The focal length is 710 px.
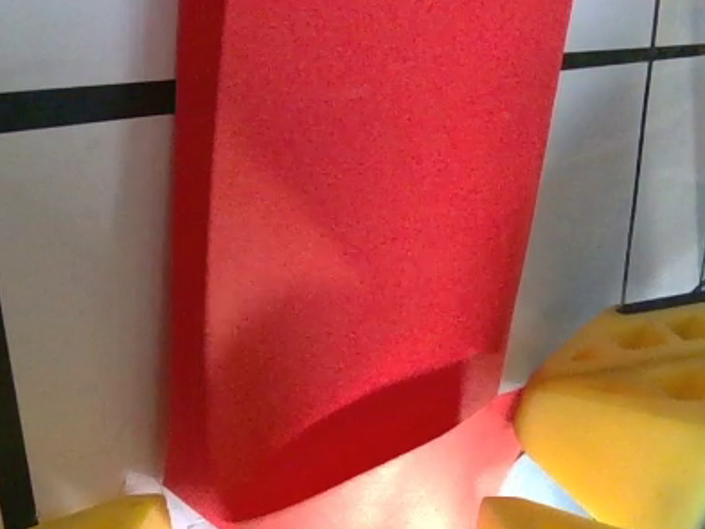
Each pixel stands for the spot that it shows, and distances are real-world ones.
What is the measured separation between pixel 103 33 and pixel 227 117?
0.058 feet

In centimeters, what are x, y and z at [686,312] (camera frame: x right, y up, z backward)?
(7.5, -1.1, -16.4)

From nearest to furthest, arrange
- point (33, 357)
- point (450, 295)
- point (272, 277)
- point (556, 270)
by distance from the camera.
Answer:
point (33, 357) < point (272, 277) < point (450, 295) < point (556, 270)

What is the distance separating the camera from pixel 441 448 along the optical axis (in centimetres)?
15.1

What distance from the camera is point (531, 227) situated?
0.17 meters

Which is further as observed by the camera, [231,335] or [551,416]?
[551,416]

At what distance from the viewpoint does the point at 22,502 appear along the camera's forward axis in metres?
0.08

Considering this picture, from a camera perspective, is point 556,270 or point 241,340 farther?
point 556,270

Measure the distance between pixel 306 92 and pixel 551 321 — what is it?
0.388 ft

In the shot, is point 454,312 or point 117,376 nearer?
point 117,376

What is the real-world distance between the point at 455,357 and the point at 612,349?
0.04 metres

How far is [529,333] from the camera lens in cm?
18.3

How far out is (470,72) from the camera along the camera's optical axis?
0.418 ft

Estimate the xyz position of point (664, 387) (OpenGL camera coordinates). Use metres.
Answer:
(0.060, -0.024, -0.141)

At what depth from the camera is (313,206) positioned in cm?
10.3

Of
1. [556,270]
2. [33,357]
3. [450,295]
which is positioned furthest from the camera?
[556,270]

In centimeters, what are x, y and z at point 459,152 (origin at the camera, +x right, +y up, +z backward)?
(1.9, 2.0, -13.0)

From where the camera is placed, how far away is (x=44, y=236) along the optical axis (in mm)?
75

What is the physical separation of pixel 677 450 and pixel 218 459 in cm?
8.4

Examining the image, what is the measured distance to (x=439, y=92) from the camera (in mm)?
121

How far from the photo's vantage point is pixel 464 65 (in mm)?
125

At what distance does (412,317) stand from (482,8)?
5.6 cm

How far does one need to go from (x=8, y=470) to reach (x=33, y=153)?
0.116 ft
